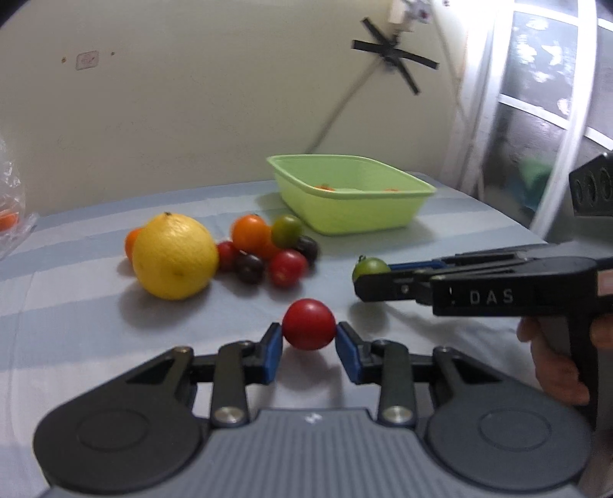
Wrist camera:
i need the depth for pixel 474,280 -> It's about 11.0 cm away.
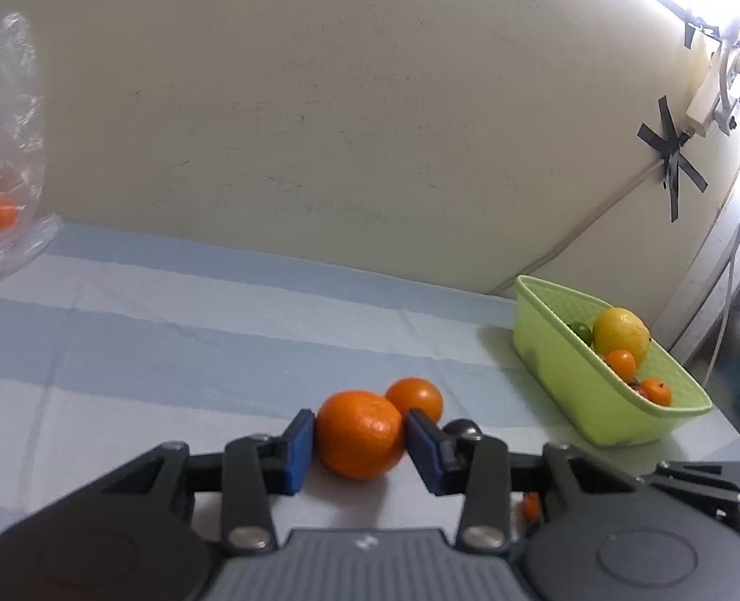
i need the depth for pixel 484,182 -> It's about 34.9 cm away.
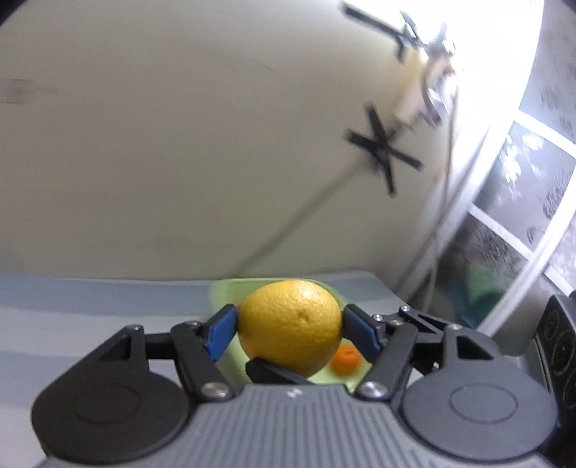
i need the depth for pixel 75,265 -> It's about 24.9 cm away.
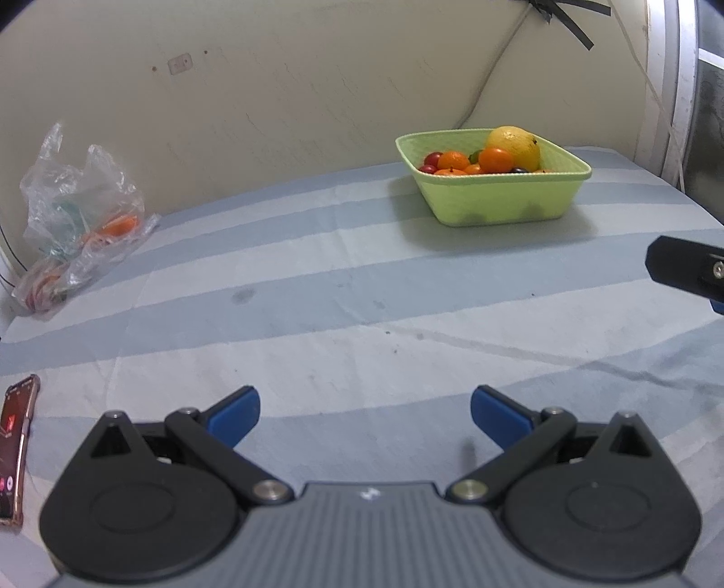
i need the depth for pixel 439,158 -> It's about 33.6 cm away.
